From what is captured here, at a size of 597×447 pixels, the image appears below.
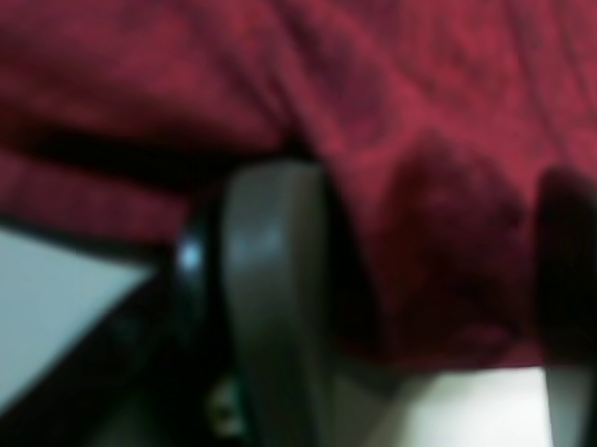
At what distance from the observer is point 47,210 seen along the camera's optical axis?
10.9cm

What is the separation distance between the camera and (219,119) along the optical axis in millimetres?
105

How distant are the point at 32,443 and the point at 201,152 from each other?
4.8cm

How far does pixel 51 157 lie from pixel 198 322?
4.0 cm

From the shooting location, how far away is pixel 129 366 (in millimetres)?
77

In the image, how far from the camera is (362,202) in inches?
3.97

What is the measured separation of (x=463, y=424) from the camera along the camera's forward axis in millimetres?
117

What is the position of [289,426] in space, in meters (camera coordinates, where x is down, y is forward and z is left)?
(0.022, 0.083, 0.001)

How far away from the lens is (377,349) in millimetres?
106

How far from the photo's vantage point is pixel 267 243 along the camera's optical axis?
78mm

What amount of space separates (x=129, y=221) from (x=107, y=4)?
28 mm

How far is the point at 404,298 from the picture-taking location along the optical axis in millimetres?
103

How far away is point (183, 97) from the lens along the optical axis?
106mm

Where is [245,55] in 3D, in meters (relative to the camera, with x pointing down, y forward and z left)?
(-0.022, 0.107, 0.006)

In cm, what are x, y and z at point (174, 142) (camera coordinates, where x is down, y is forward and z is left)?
(-1.1, 10.7, 1.6)
